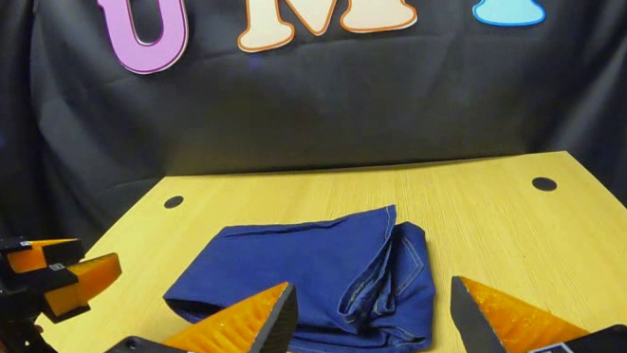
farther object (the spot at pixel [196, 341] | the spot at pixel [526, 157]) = the spot at pixel [526, 157]
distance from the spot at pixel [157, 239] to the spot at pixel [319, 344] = 43.1 cm
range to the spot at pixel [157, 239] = 57.6 cm
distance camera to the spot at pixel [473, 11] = 42.9 cm
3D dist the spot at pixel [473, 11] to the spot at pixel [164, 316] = 80.4 cm
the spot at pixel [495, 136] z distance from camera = 58.3 cm
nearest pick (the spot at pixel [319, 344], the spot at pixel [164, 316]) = the spot at pixel [319, 344]
